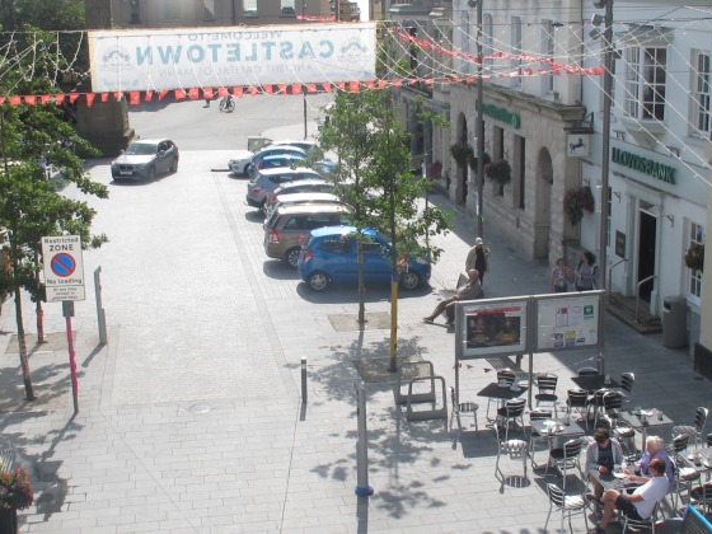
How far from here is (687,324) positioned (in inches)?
803

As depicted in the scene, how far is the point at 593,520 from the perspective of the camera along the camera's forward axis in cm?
1348

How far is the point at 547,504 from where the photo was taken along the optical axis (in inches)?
555

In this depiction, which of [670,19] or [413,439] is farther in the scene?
[670,19]

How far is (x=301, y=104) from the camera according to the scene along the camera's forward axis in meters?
71.6

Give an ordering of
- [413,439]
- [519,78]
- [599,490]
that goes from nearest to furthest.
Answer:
[599,490], [413,439], [519,78]

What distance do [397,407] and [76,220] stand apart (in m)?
6.22

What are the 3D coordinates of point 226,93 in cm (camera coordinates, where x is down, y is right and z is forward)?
(-307, -228, 1963)

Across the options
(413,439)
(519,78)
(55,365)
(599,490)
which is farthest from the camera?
(519,78)

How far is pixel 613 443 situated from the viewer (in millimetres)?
13878

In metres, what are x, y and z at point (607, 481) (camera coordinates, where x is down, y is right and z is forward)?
(2.61, 3.06, 13.43)

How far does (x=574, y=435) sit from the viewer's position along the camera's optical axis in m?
16.0

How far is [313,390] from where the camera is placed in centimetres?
1863

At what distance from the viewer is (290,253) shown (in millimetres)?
27526

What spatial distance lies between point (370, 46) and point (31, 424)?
912 centimetres

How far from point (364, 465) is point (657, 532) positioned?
3.71 meters

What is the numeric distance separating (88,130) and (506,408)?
36151 millimetres

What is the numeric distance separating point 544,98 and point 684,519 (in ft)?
55.6

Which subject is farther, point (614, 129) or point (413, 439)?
point (614, 129)

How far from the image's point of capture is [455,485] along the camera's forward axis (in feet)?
48.4

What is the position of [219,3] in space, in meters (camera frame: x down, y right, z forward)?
(-18.23, -9.44, 76.72)

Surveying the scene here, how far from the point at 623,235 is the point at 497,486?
10296 mm

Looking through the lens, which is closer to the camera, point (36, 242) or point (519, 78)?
point (36, 242)
